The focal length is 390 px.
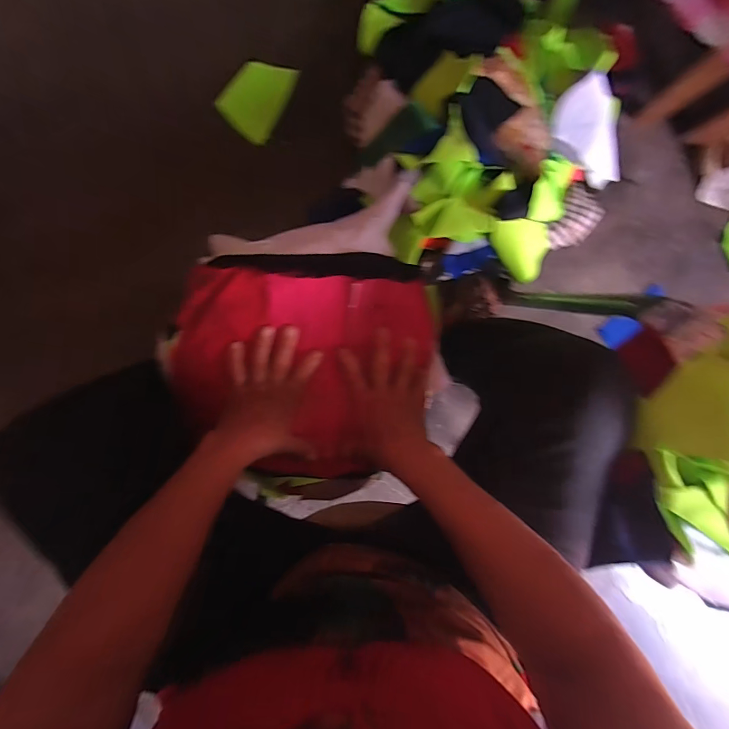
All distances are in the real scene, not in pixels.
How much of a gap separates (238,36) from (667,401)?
2.778 ft

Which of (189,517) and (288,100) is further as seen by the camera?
(288,100)

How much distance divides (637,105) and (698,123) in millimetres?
120

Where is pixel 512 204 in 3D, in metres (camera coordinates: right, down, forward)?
(0.243, -0.262, 0.633)

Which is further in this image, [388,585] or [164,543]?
[388,585]

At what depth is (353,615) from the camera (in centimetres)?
32.5

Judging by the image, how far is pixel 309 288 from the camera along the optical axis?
439 millimetres

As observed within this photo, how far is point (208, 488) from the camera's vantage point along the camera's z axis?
346 millimetres

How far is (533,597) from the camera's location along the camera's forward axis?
297 mm

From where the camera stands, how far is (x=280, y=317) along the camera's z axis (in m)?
0.46

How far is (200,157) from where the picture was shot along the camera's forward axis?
0.71 m

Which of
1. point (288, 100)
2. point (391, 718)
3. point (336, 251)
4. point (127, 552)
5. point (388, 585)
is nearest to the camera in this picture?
point (391, 718)

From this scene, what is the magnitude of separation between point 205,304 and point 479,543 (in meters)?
0.39

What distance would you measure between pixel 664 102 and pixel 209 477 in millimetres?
956

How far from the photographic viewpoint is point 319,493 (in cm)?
49.5

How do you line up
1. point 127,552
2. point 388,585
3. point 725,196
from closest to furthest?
point 127,552, point 388,585, point 725,196

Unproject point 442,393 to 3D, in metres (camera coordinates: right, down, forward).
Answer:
(0.166, 0.062, 0.822)

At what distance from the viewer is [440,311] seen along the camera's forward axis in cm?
75.7

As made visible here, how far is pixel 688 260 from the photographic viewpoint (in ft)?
2.75

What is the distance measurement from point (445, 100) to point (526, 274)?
1.028 ft

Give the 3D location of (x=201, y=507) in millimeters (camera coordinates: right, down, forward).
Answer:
(-141, 125, 335)

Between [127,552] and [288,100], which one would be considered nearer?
[127,552]

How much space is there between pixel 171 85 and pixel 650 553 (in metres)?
0.93
